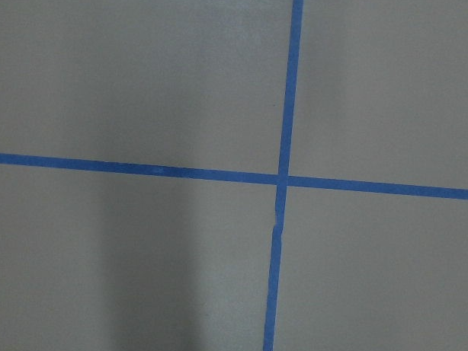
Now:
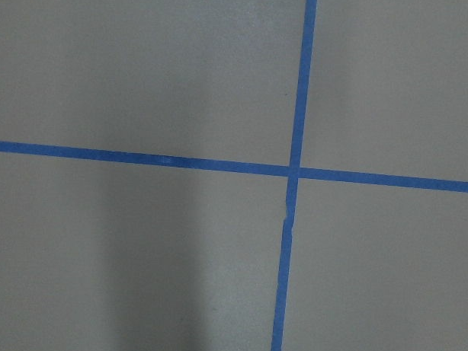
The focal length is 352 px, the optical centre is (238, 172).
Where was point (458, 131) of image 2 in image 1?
[442, 138]
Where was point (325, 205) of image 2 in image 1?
[314, 212]
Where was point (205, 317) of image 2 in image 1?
[198, 322]
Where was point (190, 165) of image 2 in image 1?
[181, 175]
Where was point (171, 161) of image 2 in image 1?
[163, 170]
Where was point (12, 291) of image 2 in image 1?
[10, 299]
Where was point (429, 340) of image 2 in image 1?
[417, 343]
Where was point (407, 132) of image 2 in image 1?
[392, 140]
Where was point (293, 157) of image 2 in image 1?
[281, 165]
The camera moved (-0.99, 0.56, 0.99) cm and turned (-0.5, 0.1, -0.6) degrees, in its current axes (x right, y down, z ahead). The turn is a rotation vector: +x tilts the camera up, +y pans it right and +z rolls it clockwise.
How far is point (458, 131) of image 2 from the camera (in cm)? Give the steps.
In image 1: (442, 138)
Lens distortion: small
Without the rotation = (442, 138) rotated by (0.5, -0.1, 0.6) degrees = (442, 137)
Shift in x = 442 - 458 = -16 px
Pixels from centre = 442 - 238 = 204 px
Depth = (focal length * move right - pixels from centre * move ahead) / shift = (352 * (-0.99) - 204 * 0.99) / (-16) = (-348.48 - 201.96) / (-16) = -550.44 / (-16) = 34.4 cm
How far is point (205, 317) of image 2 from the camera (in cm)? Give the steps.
In image 1: (198, 322)
Lens distortion: small
Without the rotation = (198, 322) rotated by (0.5, -0.1, 0.6) degrees = (196, 318)
Shift in x = 196 - 205 = -9 px, too small to triangulate
Estimated depth ~ 34.2 cm
